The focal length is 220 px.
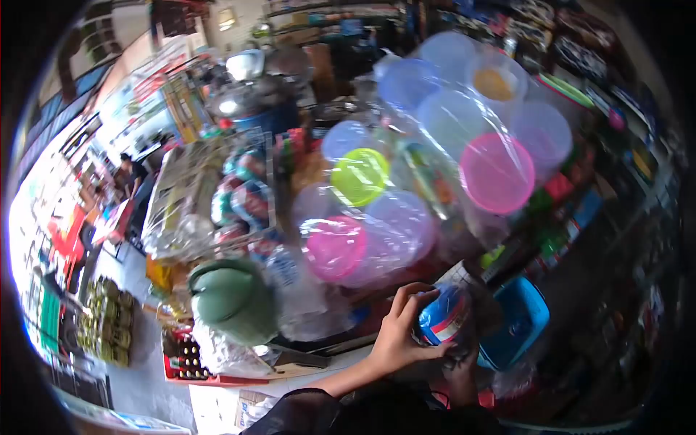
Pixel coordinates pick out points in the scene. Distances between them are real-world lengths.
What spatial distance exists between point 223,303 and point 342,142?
1.411 feet

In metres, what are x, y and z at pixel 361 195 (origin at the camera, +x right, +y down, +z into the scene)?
(0.014, -0.052, 0.412)

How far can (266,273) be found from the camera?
0.395m

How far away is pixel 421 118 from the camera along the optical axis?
43.8 cm

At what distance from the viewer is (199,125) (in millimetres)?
1291

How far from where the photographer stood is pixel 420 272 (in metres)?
0.469

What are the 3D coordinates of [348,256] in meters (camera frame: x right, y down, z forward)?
(-0.009, 0.056, 0.383)

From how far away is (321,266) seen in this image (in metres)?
0.398

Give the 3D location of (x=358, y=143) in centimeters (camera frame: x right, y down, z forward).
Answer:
(1.1, -19.2, 50.9)

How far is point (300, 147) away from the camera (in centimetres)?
58.3

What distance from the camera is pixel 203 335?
2.031 ft

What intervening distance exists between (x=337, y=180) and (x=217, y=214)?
0.963 feet

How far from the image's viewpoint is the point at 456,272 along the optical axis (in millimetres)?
291

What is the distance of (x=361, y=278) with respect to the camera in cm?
38.3

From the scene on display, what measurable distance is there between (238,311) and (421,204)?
1.145ft
